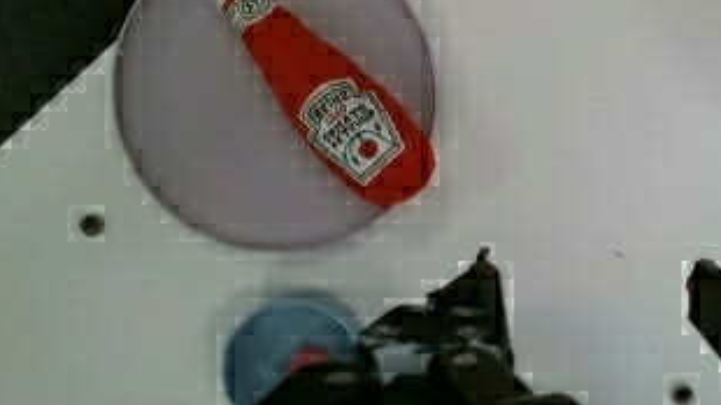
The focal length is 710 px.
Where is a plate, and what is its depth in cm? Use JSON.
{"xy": [189, 178], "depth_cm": 56.1}
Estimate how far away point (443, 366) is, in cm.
10.6
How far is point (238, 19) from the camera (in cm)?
52.9
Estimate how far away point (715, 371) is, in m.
0.573
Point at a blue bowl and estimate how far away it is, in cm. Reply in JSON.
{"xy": [284, 352], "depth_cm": 56.0}
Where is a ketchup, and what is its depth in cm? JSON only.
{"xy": [329, 103], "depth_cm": 51.3}
